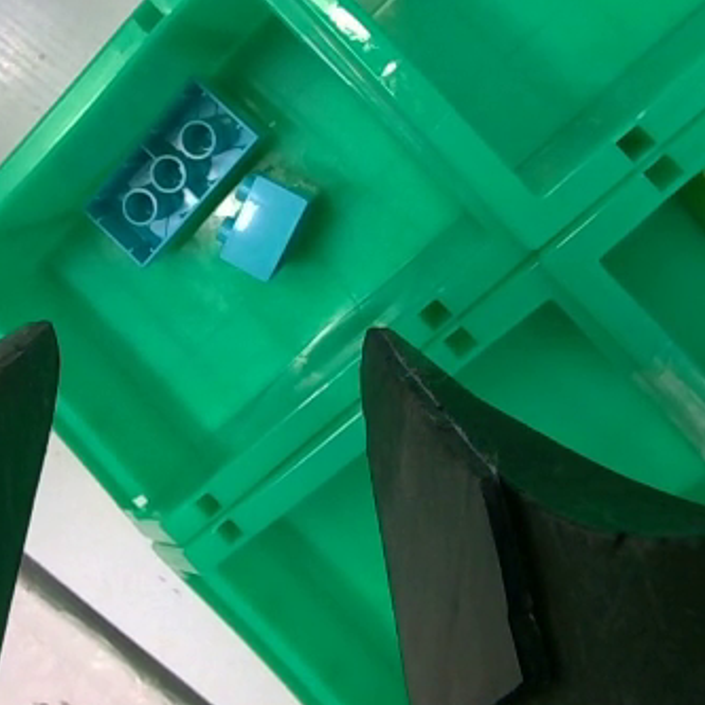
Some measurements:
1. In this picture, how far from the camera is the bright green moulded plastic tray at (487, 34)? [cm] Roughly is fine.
27 cm
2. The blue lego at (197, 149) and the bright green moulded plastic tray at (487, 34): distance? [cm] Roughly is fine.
10 cm
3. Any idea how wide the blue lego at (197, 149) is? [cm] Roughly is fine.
3 cm
